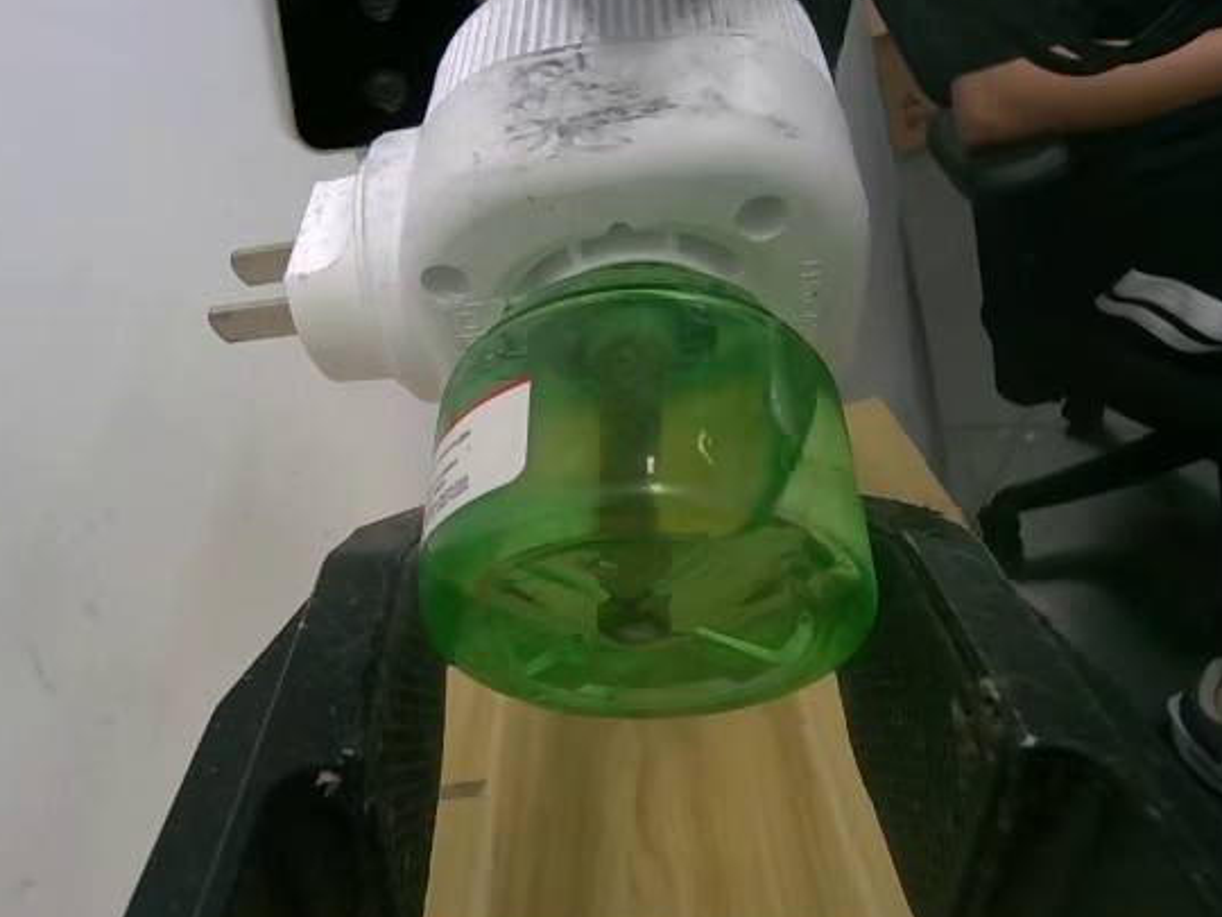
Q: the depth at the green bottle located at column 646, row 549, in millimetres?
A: Around 72 mm.
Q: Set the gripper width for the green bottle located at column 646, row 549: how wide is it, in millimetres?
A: Around 37 mm.
